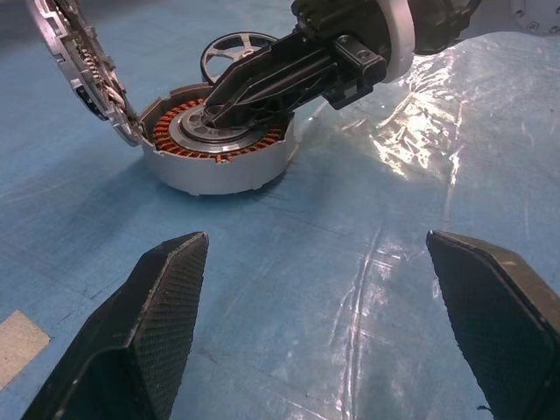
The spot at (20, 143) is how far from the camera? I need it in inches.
About 9.2 in.
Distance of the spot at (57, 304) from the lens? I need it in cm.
About 14.8 cm.
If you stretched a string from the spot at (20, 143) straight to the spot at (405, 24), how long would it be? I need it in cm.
About 25.6 cm.
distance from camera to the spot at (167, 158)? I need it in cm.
About 18.0 cm.
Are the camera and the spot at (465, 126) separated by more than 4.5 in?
Yes.
